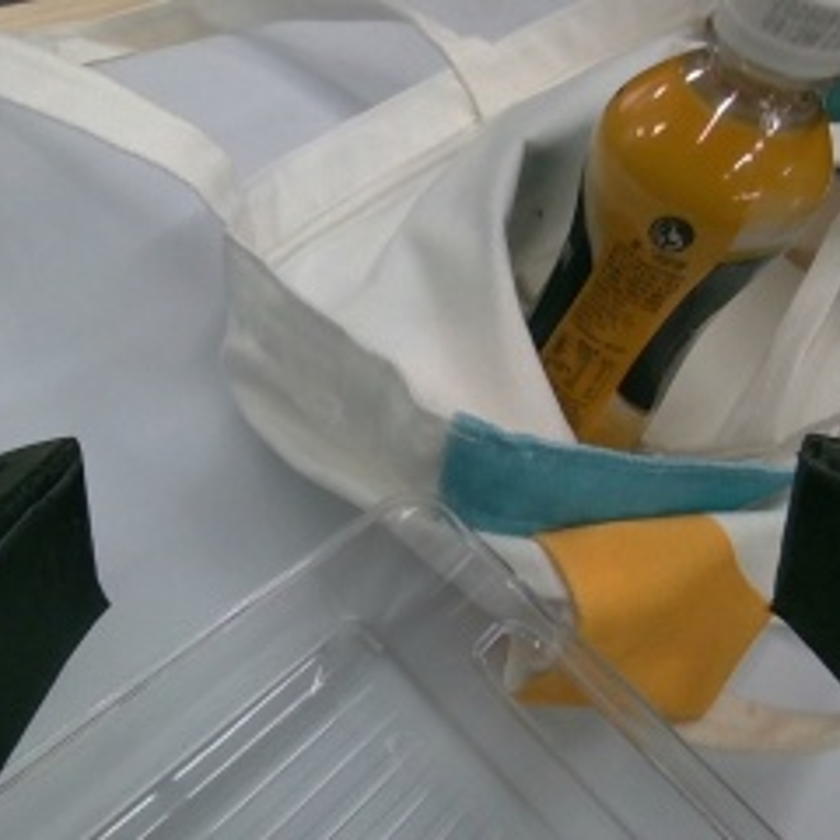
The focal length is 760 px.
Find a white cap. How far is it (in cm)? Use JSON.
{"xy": [796, 36], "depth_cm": 15.7}
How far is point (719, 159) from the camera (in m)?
0.174
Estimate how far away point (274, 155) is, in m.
0.354
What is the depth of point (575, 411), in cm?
25.1
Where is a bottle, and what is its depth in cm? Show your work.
Position in the image: (708, 173)
Opposite edges: (601, 120), (775, 254)
Span in the image = √((775 − 601)² + (254 − 120)²) = 220 px
Physical span ≈ 5.5 cm
Depth = focal length × physical span ÷ span in the image = 760 × 5.5 ÷ 220 = 19.0 cm
